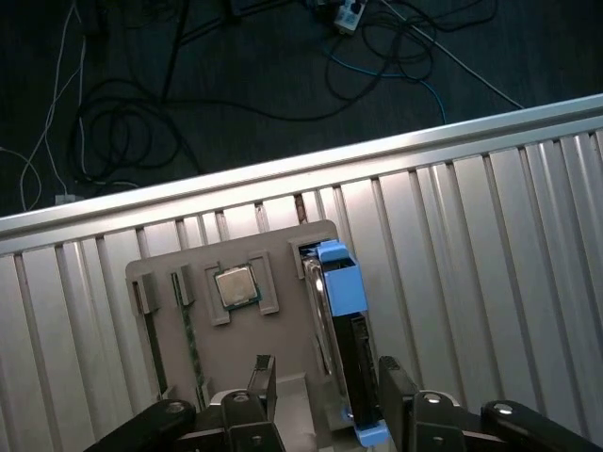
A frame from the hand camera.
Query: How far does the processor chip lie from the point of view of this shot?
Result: 347 millimeters
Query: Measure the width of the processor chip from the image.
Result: 34 millimeters
